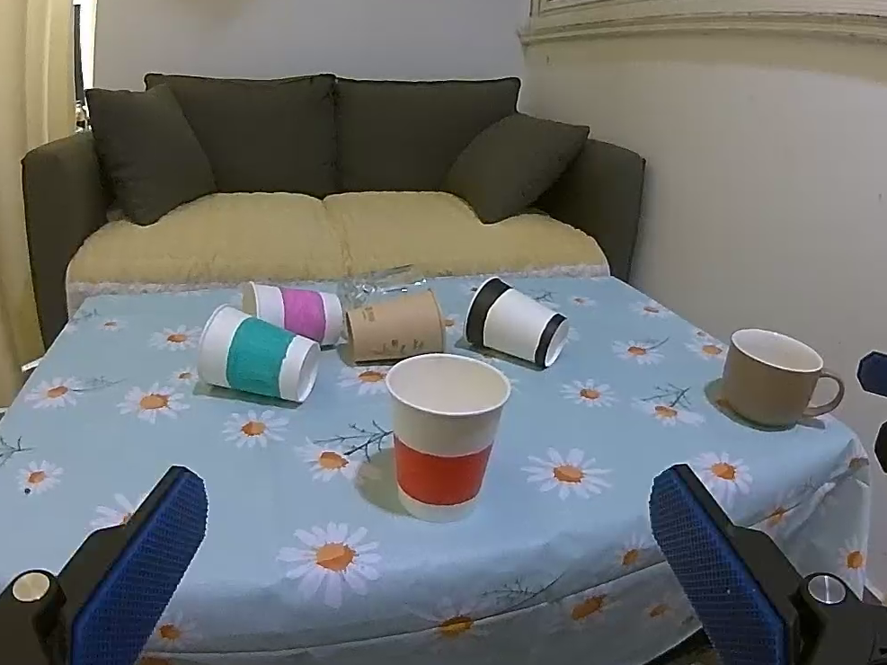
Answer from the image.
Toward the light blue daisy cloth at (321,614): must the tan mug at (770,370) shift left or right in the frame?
left
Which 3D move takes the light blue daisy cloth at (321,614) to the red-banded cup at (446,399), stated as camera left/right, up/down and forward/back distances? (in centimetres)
7.3 centimetres right, 12.3 centimetres up, 4.3 centimetres forward
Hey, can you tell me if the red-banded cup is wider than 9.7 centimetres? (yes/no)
no
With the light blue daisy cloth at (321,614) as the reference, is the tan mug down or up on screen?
up
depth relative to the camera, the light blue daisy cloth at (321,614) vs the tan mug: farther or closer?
closer
